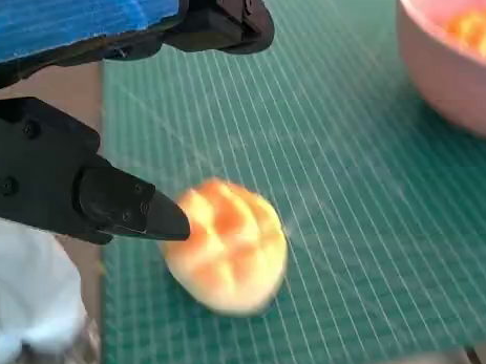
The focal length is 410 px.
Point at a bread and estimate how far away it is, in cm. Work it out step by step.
Position in the image: (230, 261)
Edges: (206, 305), (248, 191)
Size in the image = sqrt((248 - 206)**2 + (305 - 191)**2) = 121 px
True size ~ 6.6 cm
Depth = focal length * true size / size in the image = 410 * 6.6 / 121 = 22.4 cm
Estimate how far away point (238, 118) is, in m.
0.346
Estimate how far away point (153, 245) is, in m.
0.275
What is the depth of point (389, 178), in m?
0.294
